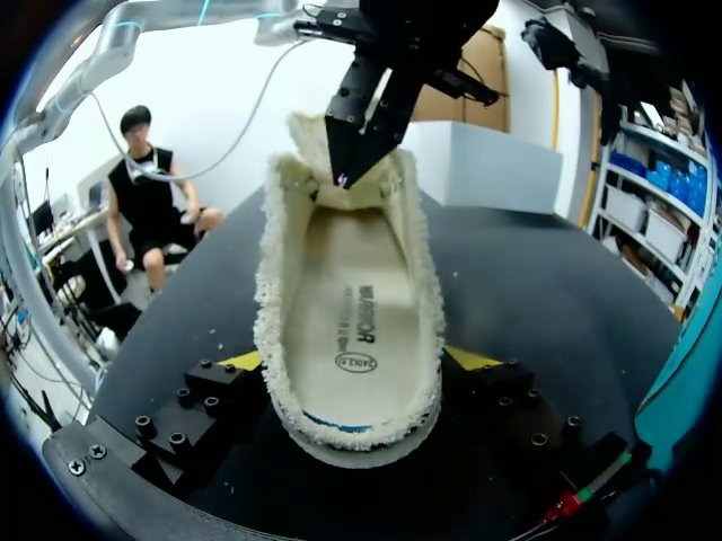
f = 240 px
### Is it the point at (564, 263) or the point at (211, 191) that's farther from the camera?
The point at (211, 191).

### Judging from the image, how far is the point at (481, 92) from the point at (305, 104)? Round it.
~1.49 metres.

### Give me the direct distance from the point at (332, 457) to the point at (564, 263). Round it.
~0.32 metres.

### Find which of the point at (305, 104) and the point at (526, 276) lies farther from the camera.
The point at (305, 104).

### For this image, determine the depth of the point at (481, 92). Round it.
~0.11 metres.

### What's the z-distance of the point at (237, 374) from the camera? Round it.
~0.07 metres.

